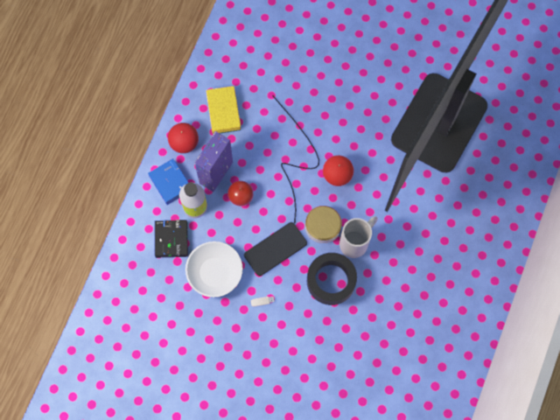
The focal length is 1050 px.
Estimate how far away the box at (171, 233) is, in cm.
253.8
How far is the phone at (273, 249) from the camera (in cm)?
248.5
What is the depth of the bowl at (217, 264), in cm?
242.5
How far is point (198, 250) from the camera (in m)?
2.42
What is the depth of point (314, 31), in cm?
260.7
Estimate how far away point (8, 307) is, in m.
3.10
